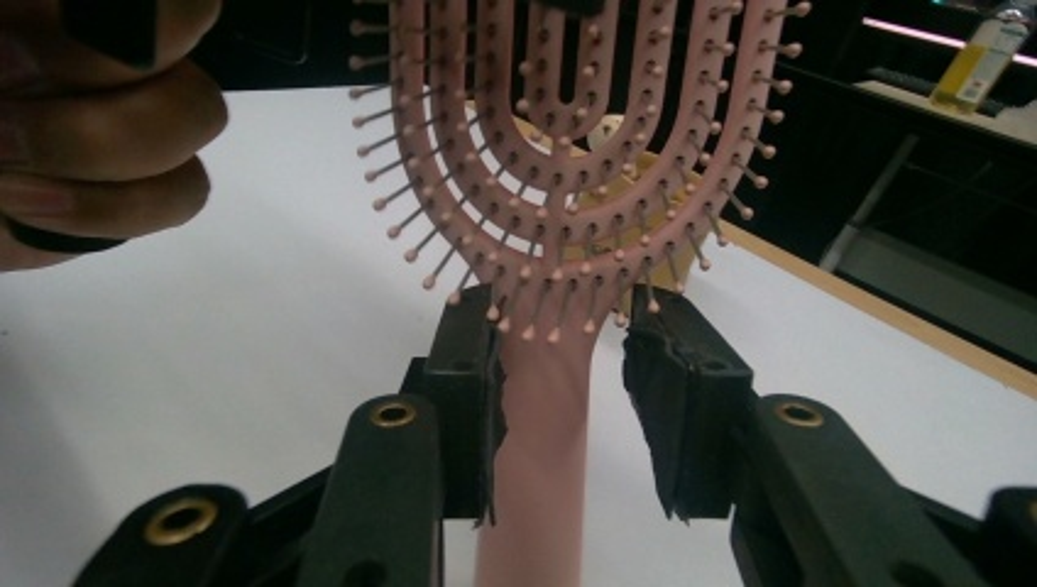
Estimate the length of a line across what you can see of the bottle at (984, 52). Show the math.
Real size ≈ 8.0 cm
Endpoints: (969, 42), (1005, 67)
Size in the image = √((1005 − 969)² + (67 − 42)²) = 44 px
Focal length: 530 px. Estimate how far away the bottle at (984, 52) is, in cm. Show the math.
Depth = focal length × real size / size in the image = 530 × 8.0 / 44 = 96.4 cm
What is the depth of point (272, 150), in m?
0.387
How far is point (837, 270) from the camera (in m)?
1.666
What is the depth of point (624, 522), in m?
0.199
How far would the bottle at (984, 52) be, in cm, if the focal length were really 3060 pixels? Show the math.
Depth = focal length × real size / size in the image = 3060 × 8.0 / 44 = 556.4 cm
